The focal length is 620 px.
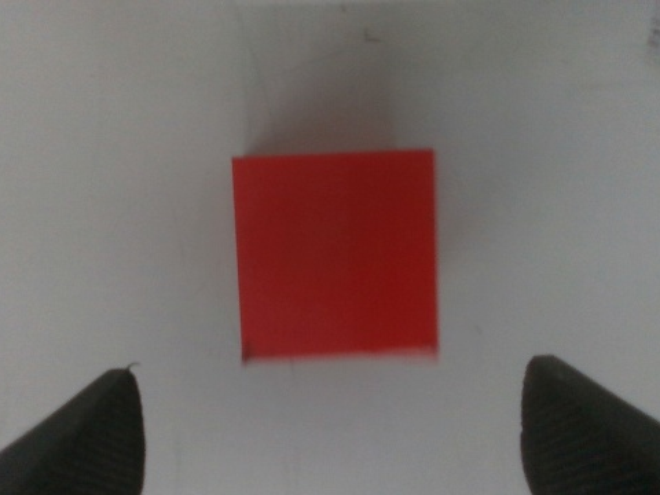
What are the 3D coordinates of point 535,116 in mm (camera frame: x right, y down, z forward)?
(64, -41, 197)

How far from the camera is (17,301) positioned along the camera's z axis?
195 millimetres

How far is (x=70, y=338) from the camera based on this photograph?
198 mm

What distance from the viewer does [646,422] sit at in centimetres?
9.0

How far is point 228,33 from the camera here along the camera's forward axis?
0.188 metres

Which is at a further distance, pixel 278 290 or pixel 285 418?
pixel 285 418

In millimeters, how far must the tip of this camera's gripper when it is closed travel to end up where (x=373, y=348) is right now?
35

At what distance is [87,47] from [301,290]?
102mm

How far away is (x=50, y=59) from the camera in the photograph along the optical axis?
0.608 feet

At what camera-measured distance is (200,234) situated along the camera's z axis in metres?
0.195

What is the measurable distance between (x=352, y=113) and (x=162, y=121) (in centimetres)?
5.8

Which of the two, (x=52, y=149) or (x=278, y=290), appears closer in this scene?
(x=278, y=290)

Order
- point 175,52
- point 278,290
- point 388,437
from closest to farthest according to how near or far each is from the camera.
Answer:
point 278,290
point 175,52
point 388,437

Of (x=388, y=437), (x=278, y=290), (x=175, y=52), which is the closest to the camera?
(x=278, y=290)

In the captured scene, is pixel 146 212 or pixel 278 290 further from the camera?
pixel 146 212

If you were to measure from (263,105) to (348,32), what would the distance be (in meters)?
0.034

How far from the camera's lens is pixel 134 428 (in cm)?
10.9

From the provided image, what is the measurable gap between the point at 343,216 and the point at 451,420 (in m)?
0.097

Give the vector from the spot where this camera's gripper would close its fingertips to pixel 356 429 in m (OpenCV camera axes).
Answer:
(0.007, 0.032, 0.090)

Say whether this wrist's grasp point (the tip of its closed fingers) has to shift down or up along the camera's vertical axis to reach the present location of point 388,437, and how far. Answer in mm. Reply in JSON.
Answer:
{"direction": "down", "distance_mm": 35}

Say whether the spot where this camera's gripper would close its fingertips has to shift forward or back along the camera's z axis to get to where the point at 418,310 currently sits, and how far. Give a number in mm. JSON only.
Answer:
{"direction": "forward", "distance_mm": 35}

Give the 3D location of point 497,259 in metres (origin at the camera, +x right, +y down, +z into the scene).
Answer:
(0.054, 0.004, 0.202)

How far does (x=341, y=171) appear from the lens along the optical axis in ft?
0.489

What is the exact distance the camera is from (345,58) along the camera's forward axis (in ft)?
0.627

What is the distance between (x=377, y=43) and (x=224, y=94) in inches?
1.94

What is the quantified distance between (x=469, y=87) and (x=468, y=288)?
0.064 metres

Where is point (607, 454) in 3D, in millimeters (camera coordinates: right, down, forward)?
(39, 29, 88)
